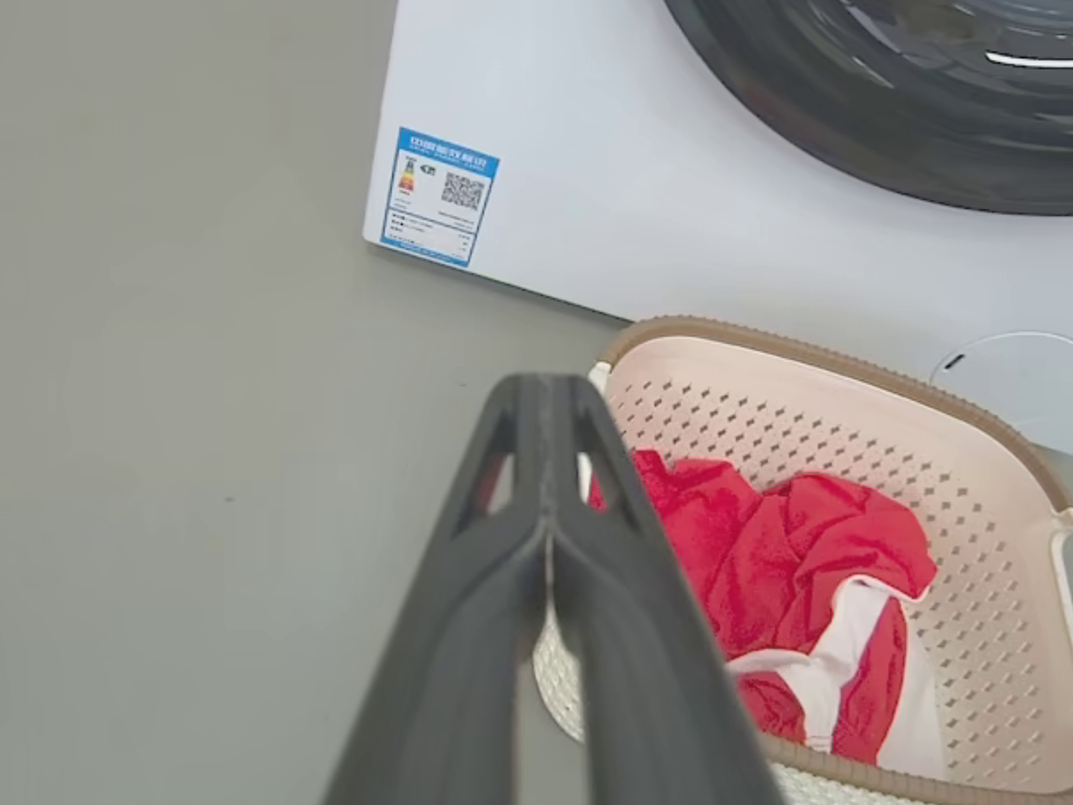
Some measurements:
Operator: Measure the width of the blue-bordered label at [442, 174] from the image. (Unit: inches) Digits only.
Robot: 2.8
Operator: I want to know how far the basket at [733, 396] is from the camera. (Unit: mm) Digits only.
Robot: 568
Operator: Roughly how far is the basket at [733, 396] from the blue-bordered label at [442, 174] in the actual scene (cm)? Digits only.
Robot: 25.8
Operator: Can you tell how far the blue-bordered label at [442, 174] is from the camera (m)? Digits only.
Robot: 0.626
